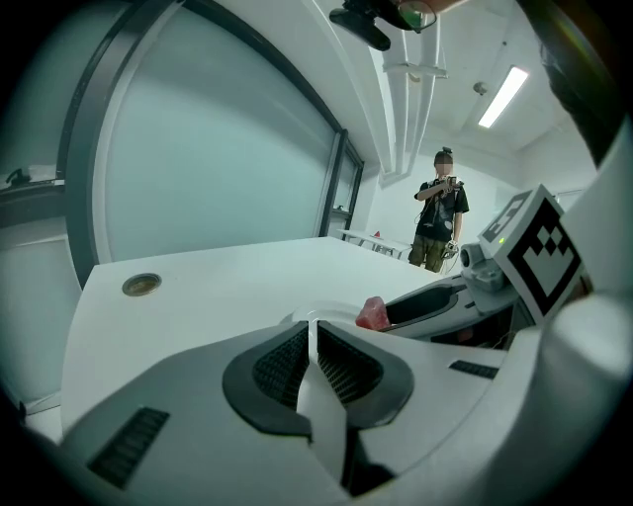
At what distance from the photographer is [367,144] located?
145.4 cm

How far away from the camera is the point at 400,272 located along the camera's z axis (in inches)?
20.78

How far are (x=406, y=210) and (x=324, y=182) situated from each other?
2.187m

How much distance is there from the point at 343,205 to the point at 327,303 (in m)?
2.079

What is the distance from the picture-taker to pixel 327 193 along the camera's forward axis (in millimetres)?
1479

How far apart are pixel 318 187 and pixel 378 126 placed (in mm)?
998

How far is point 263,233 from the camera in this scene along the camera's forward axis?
0.981 m

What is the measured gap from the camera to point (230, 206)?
705 mm

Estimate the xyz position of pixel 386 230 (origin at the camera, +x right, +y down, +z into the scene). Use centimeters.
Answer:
(148.2, -46.2, 297.9)

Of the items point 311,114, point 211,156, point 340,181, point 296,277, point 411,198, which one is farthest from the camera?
point 411,198

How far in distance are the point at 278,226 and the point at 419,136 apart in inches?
71.46

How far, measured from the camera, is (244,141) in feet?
2.026

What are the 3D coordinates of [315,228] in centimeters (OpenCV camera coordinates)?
(-1.4, -25.7, 159.6)

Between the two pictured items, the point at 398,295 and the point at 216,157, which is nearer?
the point at 398,295

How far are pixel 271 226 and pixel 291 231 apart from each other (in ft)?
0.798

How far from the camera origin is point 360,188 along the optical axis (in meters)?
2.152

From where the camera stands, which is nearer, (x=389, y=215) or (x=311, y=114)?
(x=311, y=114)

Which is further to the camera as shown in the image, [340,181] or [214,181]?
[340,181]

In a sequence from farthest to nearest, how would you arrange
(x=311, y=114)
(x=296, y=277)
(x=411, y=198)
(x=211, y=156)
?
(x=411, y=198) > (x=311, y=114) > (x=211, y=156) > (x=296, y=277)

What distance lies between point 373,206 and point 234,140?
213.4 cm

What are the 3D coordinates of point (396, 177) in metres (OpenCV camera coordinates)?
(1.656, -1.565, 2.695)

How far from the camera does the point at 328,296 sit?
0.282 metres

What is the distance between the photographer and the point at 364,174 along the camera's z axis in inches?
81.81
